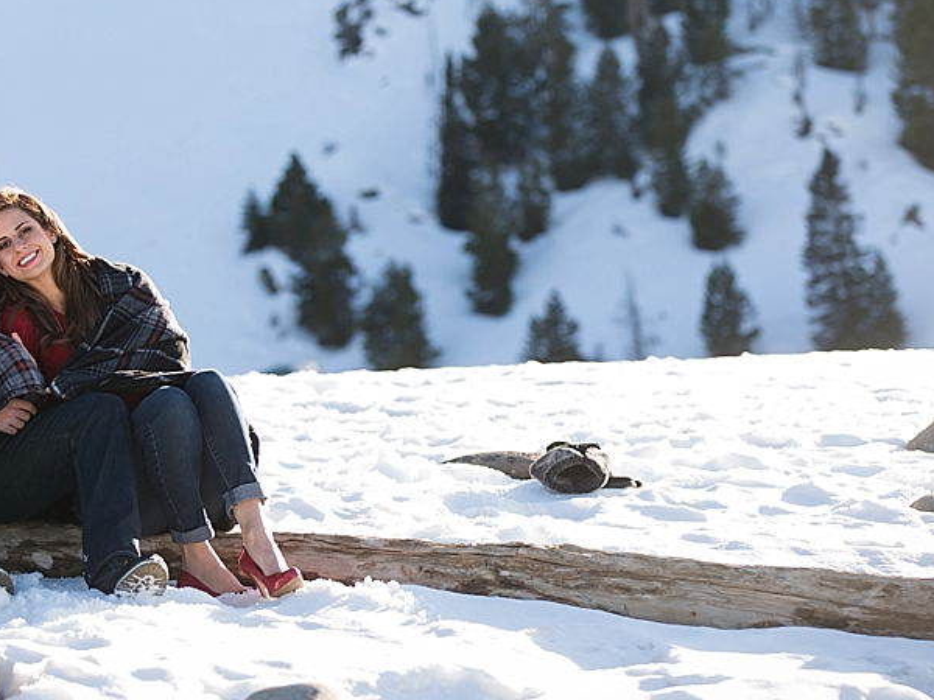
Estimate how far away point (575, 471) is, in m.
4.484
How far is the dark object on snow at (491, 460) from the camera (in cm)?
486.7
